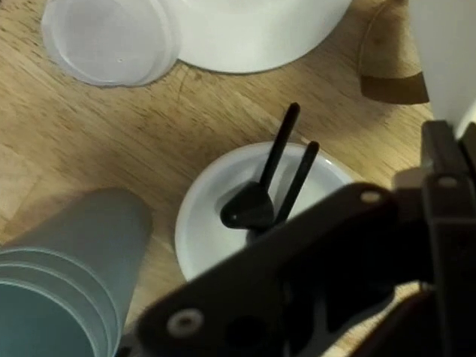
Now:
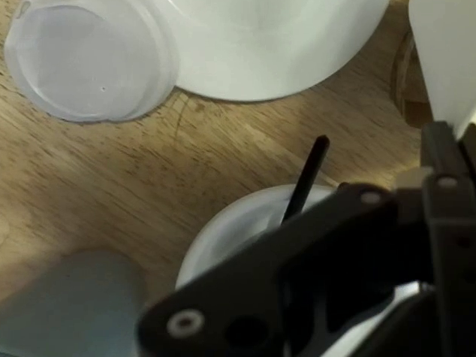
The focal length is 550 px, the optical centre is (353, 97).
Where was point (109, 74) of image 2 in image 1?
[124, 48]
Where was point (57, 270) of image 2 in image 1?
[82, 203]
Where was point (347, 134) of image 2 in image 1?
[319, 102]
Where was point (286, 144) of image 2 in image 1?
[269, 109]
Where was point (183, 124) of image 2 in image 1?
[184, 90]
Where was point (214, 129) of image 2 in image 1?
[209, 95]
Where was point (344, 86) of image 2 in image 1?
[318, 62]
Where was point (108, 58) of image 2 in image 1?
[123, 35]
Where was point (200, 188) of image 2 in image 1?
[197, 143]
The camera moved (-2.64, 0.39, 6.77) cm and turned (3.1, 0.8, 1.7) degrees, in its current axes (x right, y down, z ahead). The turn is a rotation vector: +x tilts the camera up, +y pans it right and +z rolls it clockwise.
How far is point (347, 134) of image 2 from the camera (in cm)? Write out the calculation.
Same point in image 1: (319, 102)
Lens distortion: small
Corrected for the turn = (319, 102) rotated by (-3.1, -0.8, -1.7) degrees = (312, 133)
Disparity in x = 312 - 347 = -35 px
Pixels from centre = 312 - 353 = -41 px
Depth = (focal length * move right - pixels from centre * move ahead) / disparity = (550 * (-2.64) - (-41) * 6.77) / (-35) = (-1452 - (-277.57)) / (-35) = -1174.43 / (-35) = 33.6 cm
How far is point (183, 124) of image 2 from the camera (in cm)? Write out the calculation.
Same point in image 1: (184, 90)
Lens distortion: small
Corrected for the turn = (184, 90) rotated by (-3.1, -0.8, -1.7) degrees = (176, 125)
Disparity in x = 176 - 183 = -7 px, too small to triangulate
Estimated depth ~ 33.1 cm
